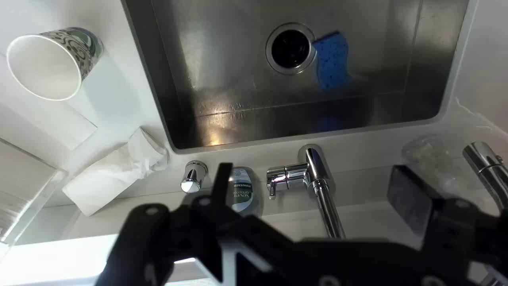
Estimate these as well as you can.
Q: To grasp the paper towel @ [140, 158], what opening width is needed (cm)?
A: 7.4 cm
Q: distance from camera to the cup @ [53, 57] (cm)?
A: 40.9 cm
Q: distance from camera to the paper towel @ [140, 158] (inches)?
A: 22.2 in
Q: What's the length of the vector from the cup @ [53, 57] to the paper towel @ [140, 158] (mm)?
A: 224 mm
